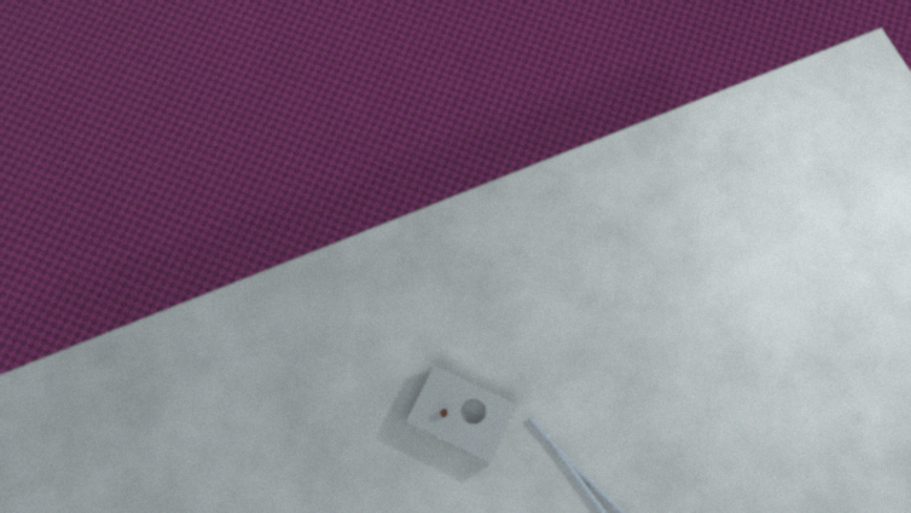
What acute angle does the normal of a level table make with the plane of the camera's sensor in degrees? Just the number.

72

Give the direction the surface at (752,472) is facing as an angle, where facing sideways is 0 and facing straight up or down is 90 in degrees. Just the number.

90

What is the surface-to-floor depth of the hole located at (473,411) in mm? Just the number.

13

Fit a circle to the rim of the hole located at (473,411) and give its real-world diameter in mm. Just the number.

23

